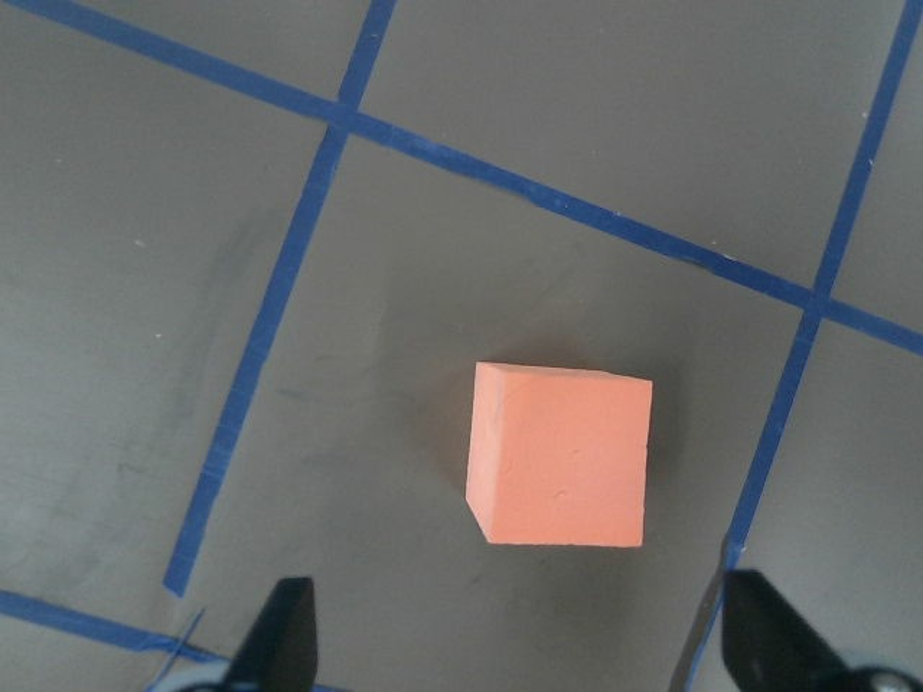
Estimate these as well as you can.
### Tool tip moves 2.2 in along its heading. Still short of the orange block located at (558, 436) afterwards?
yes

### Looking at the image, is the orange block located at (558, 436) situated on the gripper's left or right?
For the orange block located at (558, 436), it's right.

